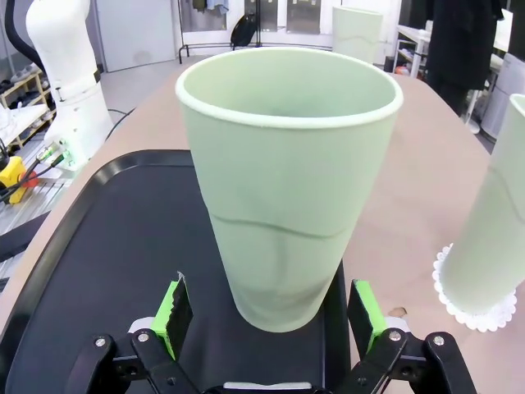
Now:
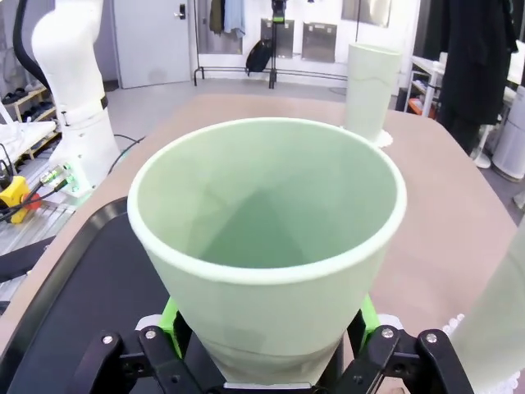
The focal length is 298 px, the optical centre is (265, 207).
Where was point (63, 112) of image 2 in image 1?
[57, 88]
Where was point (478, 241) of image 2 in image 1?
[466, 183]
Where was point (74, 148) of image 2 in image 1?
[69, 122]
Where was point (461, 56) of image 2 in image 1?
[446, 23]
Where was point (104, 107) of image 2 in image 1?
[97, 81]
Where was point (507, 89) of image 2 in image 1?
[494, 56]
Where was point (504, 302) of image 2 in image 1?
[491, 211]
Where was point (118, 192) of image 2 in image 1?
[121, 150]
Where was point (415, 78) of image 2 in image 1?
[401, 46]
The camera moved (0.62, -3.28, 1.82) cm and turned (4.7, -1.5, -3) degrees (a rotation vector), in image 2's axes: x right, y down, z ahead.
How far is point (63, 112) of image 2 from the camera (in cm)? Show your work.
Same point in image 1: (57, 88)
Lens distortion: too large to triangulate
Depth by eye ≈ 46.7 cm
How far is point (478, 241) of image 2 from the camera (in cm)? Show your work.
Same point in image 1: (466, 183)
Lens distortion: too large to triangulate
Depth by eye ≈ 29.5 cm
